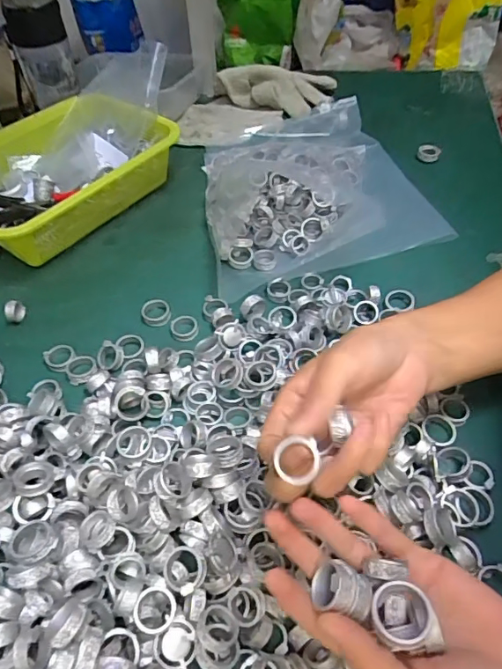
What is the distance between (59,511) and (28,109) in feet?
2.116

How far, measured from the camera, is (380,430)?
271mm

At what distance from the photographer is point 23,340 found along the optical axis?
497mm

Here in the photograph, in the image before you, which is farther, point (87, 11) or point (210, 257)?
point (87, 11)

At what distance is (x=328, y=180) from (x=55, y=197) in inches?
12.79

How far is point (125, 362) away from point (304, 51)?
4.554 ft

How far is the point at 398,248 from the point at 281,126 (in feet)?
0.965

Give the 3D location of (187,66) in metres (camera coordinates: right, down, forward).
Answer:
(-0.103, -0.431, 0.798)

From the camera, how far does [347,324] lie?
47.1 cm

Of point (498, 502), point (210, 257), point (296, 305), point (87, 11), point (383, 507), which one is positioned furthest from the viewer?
point (87, 11)

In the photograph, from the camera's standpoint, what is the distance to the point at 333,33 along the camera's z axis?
153.8 centimetres

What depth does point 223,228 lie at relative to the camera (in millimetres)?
555

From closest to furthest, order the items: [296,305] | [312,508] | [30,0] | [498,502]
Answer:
[312,508], [498,502], [296,305], [30,0]

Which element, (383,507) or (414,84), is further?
(414,84)

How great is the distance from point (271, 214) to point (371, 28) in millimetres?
1356

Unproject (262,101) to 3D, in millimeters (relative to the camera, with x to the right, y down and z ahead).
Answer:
(18, -359, 765)

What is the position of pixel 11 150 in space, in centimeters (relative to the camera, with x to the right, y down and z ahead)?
(-31.7, -24.3, 65.5)

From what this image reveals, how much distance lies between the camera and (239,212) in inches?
22.42

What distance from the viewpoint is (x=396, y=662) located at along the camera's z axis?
0.226 meters

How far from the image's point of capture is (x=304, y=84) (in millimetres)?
782

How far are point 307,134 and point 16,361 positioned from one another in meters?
0.486

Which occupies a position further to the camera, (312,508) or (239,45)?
(239,45)

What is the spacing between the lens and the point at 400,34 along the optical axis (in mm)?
1557
